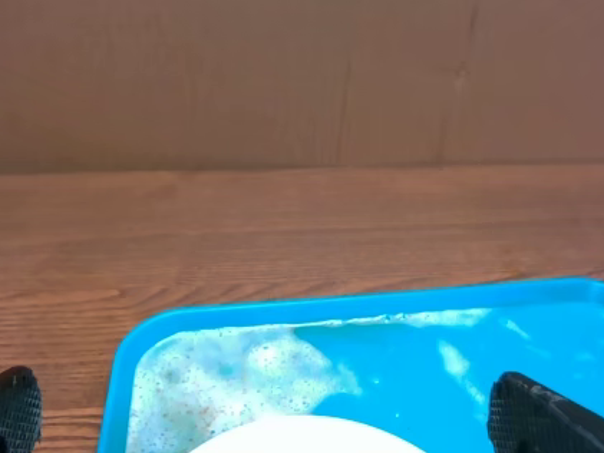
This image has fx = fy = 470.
Pixel (23, 290) lies at roughly 377 millimeters from the camera.
Pixel (16, 396) lies at roughly 83 millimeters from the camera.
Pixel (323, 399) lies at roughly 297 millimeters from the camera.
Pixel (273, 268) lies at roughly 426 millimeters from the camera.
